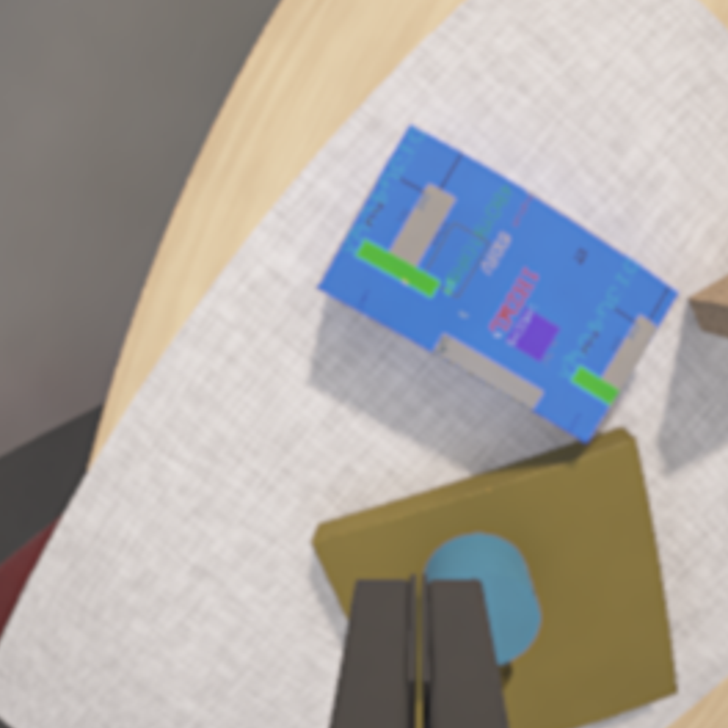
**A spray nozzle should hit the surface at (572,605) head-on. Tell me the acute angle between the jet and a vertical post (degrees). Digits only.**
0

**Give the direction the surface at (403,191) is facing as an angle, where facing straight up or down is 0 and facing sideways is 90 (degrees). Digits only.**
0

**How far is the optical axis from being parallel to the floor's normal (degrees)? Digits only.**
12

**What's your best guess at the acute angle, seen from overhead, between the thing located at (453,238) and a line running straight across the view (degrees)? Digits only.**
29

